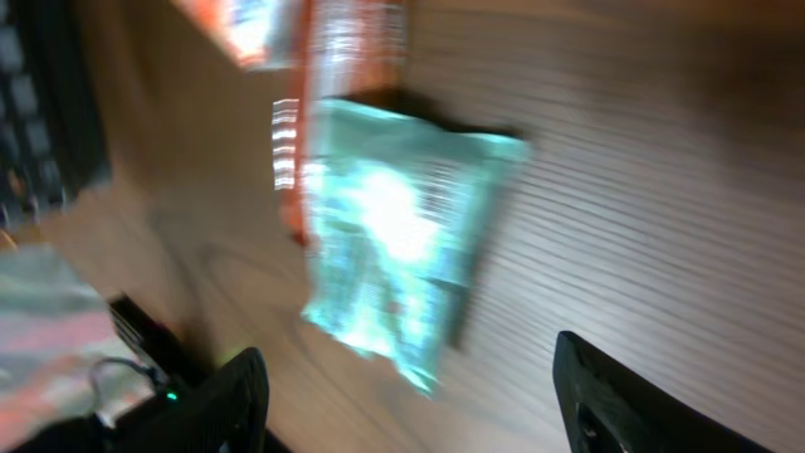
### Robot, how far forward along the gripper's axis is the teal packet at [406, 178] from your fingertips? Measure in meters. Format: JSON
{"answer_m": 0.083}

